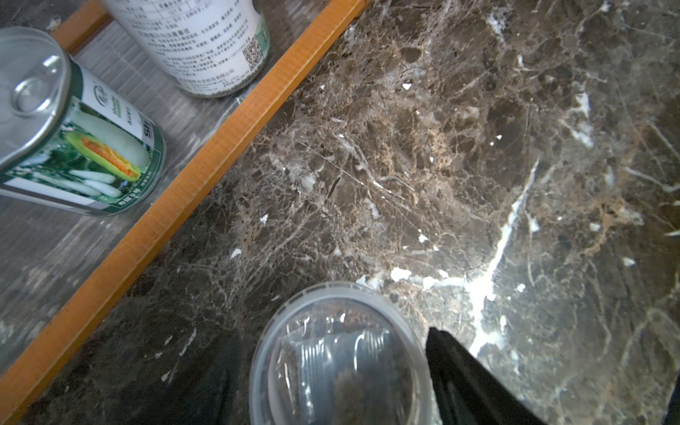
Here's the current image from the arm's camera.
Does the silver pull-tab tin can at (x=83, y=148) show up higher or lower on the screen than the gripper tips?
Higher.
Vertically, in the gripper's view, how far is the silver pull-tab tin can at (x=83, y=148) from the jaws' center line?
Up: 0.059 m.
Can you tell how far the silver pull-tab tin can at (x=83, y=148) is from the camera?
Approx. 0.117 m.
